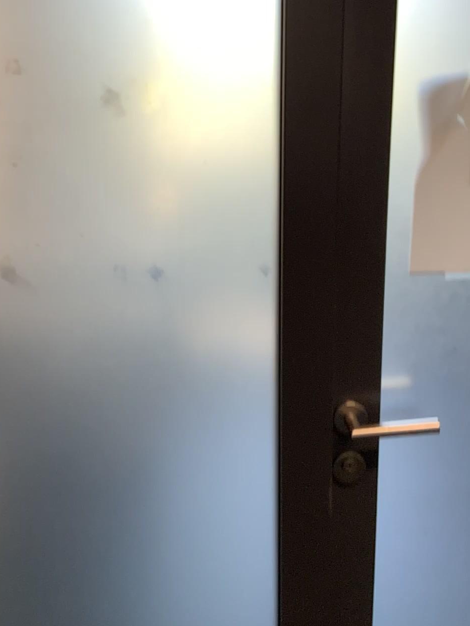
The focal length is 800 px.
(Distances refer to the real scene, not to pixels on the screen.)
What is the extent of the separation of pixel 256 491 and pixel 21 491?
14.8 inches

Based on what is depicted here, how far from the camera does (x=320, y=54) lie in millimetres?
1060

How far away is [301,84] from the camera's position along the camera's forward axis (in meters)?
1.08

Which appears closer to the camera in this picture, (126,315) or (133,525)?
(126,315)

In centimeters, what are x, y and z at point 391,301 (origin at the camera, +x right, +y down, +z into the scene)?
(23, -2, 121)

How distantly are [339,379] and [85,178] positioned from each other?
0.48m

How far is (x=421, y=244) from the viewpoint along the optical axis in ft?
3.96

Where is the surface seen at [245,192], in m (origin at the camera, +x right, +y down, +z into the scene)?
(0.02, -0.17, 1.15)

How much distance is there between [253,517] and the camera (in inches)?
52.5

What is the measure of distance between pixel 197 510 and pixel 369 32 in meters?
0.78

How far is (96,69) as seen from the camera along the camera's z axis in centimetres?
109

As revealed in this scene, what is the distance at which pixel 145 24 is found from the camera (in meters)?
1.08

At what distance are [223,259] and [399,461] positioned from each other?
46 cm

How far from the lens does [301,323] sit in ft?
3.87

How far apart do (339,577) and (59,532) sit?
18.3 inches

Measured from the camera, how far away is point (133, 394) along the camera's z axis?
4.07 feet

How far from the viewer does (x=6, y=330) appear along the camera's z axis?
120 centimetres

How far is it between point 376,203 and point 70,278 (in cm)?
46

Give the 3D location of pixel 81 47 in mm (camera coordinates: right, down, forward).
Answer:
(-211, -366, 1077)
